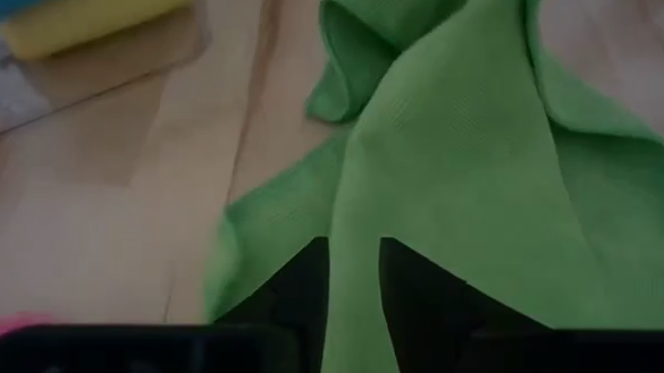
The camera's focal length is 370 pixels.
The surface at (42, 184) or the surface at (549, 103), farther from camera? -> The surface at (549, 103)
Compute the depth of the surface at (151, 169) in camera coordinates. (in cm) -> About 17.0 centimetres
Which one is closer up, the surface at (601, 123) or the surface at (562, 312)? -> The surface at (562, 312)
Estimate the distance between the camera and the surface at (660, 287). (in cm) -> About 16.9 centimetres
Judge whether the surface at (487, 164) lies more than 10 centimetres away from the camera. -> Yes
